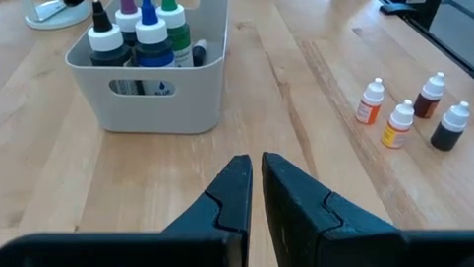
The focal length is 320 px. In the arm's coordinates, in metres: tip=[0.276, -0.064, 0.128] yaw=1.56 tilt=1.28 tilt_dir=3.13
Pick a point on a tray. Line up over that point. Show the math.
Tray: at (201, 73)
Where the gripper would land: below the image
Gap right in the image: about -0.030 m
Gap up in the image: about 0.157 m
Image right, in the arm's axes = (cos(yaw), sin(yaw)) = (cos(1.56), sin(1.56)) = (0.011, 1.000)
Image up, in the arm's axes = (-sin(yaw), cos(yaw)) = (-1.000, 0.011)
Move = gap right * image right + gap up * image up = -0.030 * (0.011, 1.000) + 0.157 * (-1.000, 0.011) = (-0.157, -0.028) m
Target = tip + move = (0.276, -0.064) + (-0.157, -0.028) = (0.119, -0.092) m
Distance to move = sqrt((-0.157)^2 + (-0.028)^2) = 0.159 m
Lined up before moving (within 0.02 m)? 0.159 >= 0.02, so no
